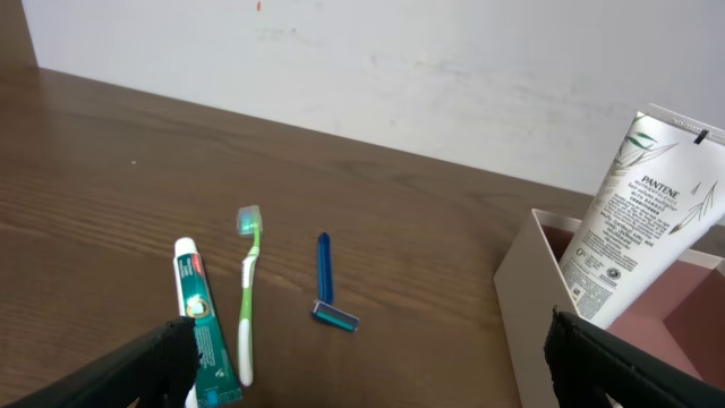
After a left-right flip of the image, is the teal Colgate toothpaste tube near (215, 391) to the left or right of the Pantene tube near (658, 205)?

right

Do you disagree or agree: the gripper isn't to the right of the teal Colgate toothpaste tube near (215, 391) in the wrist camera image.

disagree

